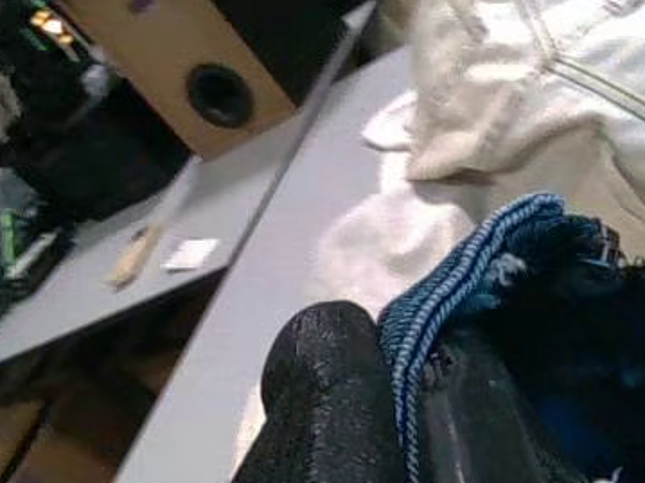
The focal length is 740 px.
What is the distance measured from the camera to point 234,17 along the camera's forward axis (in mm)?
1009

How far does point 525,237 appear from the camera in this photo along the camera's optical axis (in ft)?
0.305

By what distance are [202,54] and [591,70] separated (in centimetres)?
78.7

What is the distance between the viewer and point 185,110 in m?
1.163

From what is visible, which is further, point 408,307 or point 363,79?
point 363,79

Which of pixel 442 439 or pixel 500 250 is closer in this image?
pixel 442 439

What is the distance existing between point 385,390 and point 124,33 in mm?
1088

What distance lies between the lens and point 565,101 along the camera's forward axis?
36.9 centimetres

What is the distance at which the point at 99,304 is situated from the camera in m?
1.022

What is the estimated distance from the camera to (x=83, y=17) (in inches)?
41.95

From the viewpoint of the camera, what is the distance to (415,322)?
0.265 ft

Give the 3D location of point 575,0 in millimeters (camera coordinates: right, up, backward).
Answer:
(136, 128, -396)

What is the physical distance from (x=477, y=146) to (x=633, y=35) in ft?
0.343

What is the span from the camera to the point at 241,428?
1.722 feet

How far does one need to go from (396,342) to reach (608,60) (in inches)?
12.77

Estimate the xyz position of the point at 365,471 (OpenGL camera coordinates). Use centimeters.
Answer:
(0.4, -2.0, -6.0)

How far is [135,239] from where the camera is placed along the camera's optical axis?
3.556ft

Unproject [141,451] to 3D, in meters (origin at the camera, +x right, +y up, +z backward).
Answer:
(-0.162, -0.190, -0.643)

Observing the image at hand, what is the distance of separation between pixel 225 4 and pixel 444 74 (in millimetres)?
612

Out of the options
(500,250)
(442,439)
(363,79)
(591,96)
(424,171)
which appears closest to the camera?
(442,439)

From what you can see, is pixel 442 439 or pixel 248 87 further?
pixel 248 87

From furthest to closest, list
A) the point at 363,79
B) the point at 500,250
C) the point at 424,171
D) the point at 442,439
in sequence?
the point at 363,79
the point at 424,171
the point at 500,250
the point at 442,439

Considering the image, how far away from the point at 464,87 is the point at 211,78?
2.334 ft
